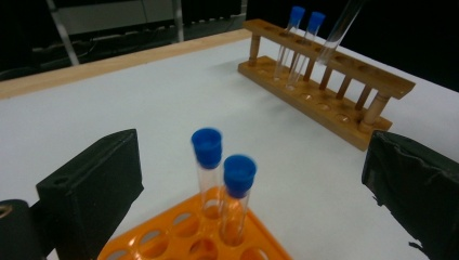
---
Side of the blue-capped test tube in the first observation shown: right.
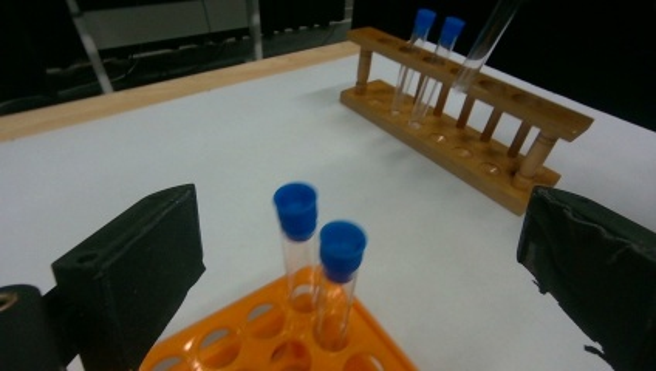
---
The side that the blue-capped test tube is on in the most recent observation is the right.
